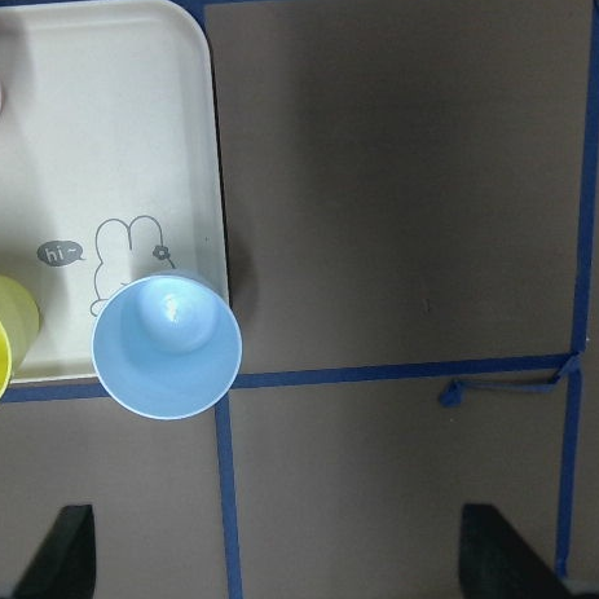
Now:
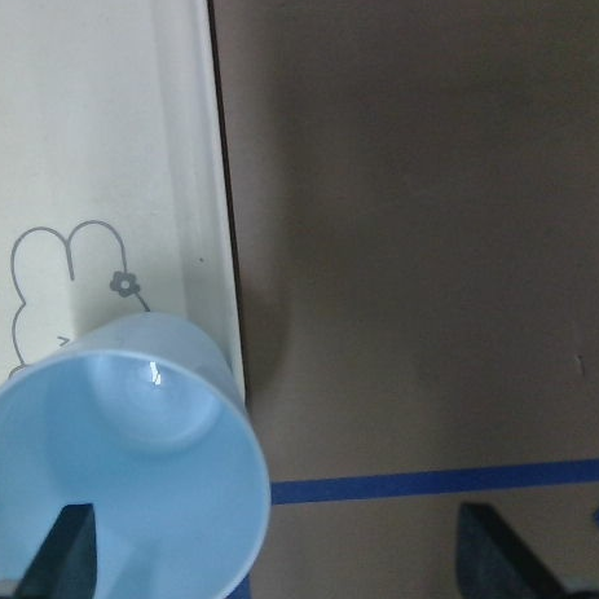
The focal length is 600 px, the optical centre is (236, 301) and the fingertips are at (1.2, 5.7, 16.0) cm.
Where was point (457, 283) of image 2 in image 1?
[356, 255]
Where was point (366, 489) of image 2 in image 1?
[301, 379]
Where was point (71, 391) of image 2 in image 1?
[131, 313]
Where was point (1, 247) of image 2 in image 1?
[90, 230]
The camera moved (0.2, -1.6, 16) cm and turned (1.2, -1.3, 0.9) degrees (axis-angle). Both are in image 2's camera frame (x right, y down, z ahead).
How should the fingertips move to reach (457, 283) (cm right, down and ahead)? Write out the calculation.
Same point in image 1: (356, 255)
Lens distortion: small
With the camera's turn undone = (356, 255) rotated by (-1.2, 1.3, -0.9) degrees = (369, 265)
Disparity in x = 369 - 457 = -88 px
Pixels from centre = 369 - 236 = 133 px
Depth = (focal length * move right - pixels from centre * move ahead) / disparity = (600 * 0.2 - 133 * 16) / (-88) = (120 - 2128) / (-88) = -2008 / (-88) = 22.8 cm
Right of the camera = (x - centre x) * depth / focal length = (457 - 236) * 22.8 / 600 = 8.4 cm
Down from the camera = (y - centre y) * depth / focal length = (283 - 301) * 22.8 / 600 = -0.7 cm
Offset = (right, down, depth) - fingertips = (8.4, -0.7, 22.8) - (1.2, 5.7, 16.0) = (7.2, -6.4, 6.8) cm
If I closed now, would that point be between the fingertips? no
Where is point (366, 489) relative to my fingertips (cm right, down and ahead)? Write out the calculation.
Same point in image 1: (301, 379)
Lens distortion: small
With the camera's turn undone = (301, 379) rotated by (-1.2, 1.3, -0.9) degrees = (316, 391)
Disparity in y = 391 - 489 = -98 px
Pixels from centre = 391 - 301 = 90 px
Depth = (focal length * move down - pixels from centre * move ahead) / disparity = (600 * (-1.6) - 90 * 16) / (-98) = (-960 - 1440) / (-98) = -2400 / (-98) = 24.5 cm
Right of the camera = (x - centre x) * depth / focal length = (366 - 236) * 24.5 / 600 = 5.3 cm
Down from the camera = (y - centre y) * depth / focal length = (489 - 301) * 24.5 / 600 = 7.7 cm
Offset = (right, down, depth) - fingertips = (5.3, 7.7, 24.5) - (1.2, 5.7, 16.0) = (4.1, 2.0, 8.5) cm
If I closed now, would that point be between the fingertips? no
